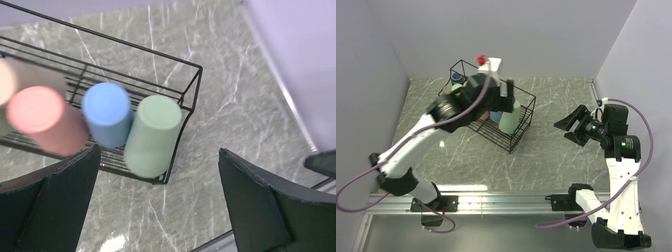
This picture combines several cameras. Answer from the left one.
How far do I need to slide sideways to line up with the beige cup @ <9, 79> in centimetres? 18.7 centimeters left.
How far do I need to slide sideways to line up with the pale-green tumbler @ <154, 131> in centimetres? 1.2 centimeters left.
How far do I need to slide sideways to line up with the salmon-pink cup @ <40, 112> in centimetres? 14.9 centimeters left.
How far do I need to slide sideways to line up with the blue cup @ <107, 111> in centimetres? 7.2 centimeters left.
